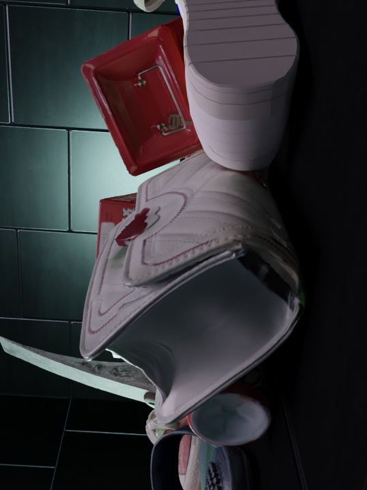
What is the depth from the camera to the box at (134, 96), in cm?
78.9
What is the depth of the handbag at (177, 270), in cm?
44.4
